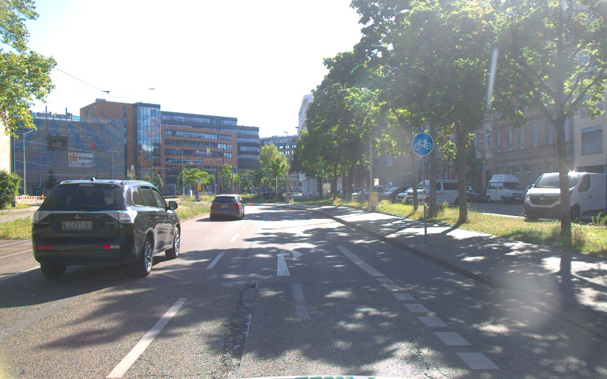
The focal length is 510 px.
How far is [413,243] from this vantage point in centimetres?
1455

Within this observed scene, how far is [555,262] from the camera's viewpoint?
9.98m

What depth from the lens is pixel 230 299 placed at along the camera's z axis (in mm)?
7346

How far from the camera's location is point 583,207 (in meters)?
20.2

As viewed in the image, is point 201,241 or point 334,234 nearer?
point 201,241

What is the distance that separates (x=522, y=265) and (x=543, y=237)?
373cm

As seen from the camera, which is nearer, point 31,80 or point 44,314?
point 44,314

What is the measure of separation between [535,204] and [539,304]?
569 inches

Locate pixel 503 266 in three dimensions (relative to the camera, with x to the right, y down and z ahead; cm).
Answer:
(383, 150, 1001)

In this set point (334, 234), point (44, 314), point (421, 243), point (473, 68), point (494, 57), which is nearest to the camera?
point (44, 314)

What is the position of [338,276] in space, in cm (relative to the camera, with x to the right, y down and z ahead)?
(56, 160, 945)

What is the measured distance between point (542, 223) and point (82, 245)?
16050 mm

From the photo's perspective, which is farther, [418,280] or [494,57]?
[494,57]

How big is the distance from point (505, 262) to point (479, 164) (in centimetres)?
4890

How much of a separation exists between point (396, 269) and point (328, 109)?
34667mm

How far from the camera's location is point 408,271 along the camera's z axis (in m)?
10.3

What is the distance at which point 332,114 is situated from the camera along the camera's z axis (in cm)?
4256

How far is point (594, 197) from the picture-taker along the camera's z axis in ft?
68.1

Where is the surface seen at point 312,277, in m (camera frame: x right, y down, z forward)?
(0.08, 1.60, 9.43)

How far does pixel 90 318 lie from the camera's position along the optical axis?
6.41 metres

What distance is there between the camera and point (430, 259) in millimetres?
12021

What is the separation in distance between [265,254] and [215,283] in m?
4.40

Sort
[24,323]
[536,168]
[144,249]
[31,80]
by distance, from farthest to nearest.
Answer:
[536,168], [31,80], [144,249], [24,323]
